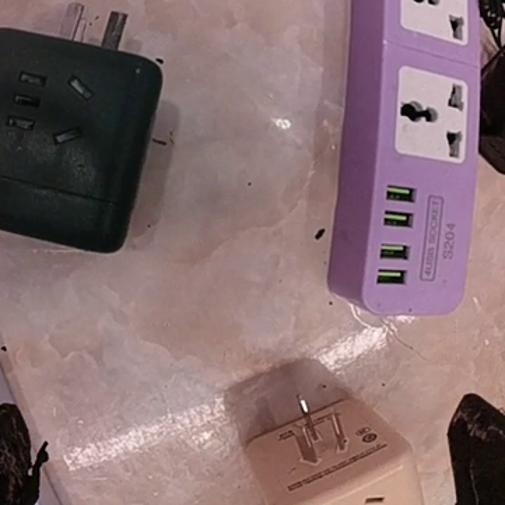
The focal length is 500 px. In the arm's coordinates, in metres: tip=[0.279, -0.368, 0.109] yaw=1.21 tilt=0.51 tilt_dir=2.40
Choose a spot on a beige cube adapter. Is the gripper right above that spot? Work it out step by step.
Beige cube adapter: at (335, 466)
Going straight down, the gripper lands at: (186, 320)
Error right in the picture ~ 0.047 m
Error up in the picture ~ -0.050 m
Picture right, in the arm's axes = (cos(yaw), sin(yaw)) = (cos(1.21), sin(1.21)) = (0.353, 0.936)
Picture up, in the arm's axes = (-sin(yaw), cos(yaw)) = (-0.936, 0.353)
Move = error right * picture right + error up * picture up = 0.047 * (0.353, 0.936) + (-0.050) * (-0.936, 0.353) = (0.063, 0.026) m
Target = tip + move = (0.279, -0.368) + (0.063, 0.026) = (0.342, -0.342) m
Length of the move = sqrt(0.063**2 + 0.026**2) = 0.068 m
Lined up (within 0.02 m)? 0.068 >= 0.02, so no
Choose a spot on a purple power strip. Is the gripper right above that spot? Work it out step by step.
Purple power strip: at (400, 249)
Going straight down, the gripper lands at: (186, 320)
Error right in the picture ~ 0.078 m
Error up in the picture ~ 0.027 m
Picture right, in the arm's axes = (cos(yaw), sin(yaw)) = (cos(1.21), sin(1.21)) = (0.353, 0.936)
Picture up, in the arm's axes = (-sin(yaw), cos(yaw)) = (-0.936, 0.353)
Move = error right * picture right + error up * picture up = 0.078 * (0.353, 0.936) + 0.027 * (-0.936, 0.353) = (0.002, 0.083) m
Target = tip + move = (0.279, -0.368) + (0.002, 0.083) = (0.281, -0.285) m
Length of the move = sqrt(0.002**2 + 0.083**2) = 0.083 m
Lined up (within 0.02 m)? 0.083 >= 0.02, so no
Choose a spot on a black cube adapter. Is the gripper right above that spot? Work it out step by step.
Black cube adapter: at (52, 139)
Going straight down, the gripper lands at: (186, 320)
Error right in the picture ~ -0.042 m
Error up in the picture ~ 0.065 m
Picture right, in the arm's axes = (cos(yaw), sin(yaw)) = (cos(1.21), sin(1.21)) = (0.353, 0.936)
Picture up, in the arm's axes = (-sin(yaw), cos(yaw)) = (-0.936, 0.353)
Move = error right * picture right + error up * picture up = -0.042 * (0.353, 0.936) + 0.065 * (-0.936, 0.353) = (-0.076, -0.016) m
Target = tip + move = (0.279, -0.368) + (-0.076, -0.016) = (0.203, -0.384) m
Length of the move = sqrt((-0.076)**2 + (-0.016)**2) = 0.078 m
Lined up (within 0.02 m)? 0.078 >= 0.02, so no
